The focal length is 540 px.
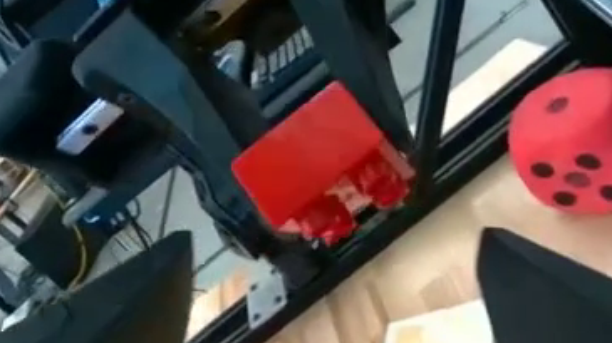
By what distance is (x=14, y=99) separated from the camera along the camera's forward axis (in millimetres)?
171

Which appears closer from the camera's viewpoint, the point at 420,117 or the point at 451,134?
the point at 420,117

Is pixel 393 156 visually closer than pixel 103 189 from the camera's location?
Yes

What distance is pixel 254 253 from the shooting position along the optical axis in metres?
0.552

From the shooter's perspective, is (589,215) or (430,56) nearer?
(589,215)

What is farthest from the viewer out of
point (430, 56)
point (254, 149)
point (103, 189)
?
point (430, 56)

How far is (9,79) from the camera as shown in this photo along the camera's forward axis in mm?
176

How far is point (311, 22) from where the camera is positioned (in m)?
0.138

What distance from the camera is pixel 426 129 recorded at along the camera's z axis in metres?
0.527

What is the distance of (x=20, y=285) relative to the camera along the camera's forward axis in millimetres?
4586

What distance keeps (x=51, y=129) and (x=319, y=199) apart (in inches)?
4.66

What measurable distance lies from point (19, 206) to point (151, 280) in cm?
512.5

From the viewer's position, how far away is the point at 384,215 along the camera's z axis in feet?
1.835

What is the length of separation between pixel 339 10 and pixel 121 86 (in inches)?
2.73

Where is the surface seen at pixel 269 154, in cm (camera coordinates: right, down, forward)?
(-0.9, -0.4, 12.5)

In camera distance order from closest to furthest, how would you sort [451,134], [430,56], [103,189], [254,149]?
[254,149]
[103,189]
[430,56]
[451,134]

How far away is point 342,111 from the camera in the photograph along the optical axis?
0.122 meters

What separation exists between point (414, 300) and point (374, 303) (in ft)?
0.150

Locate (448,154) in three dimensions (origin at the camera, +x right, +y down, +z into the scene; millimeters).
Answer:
(148, -18, 570)

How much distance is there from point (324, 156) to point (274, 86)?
827 millimetres

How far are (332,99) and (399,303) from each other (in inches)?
15.64

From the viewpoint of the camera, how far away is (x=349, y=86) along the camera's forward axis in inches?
5.13

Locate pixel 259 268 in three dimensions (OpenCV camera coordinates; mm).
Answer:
(-57, 116, 654)
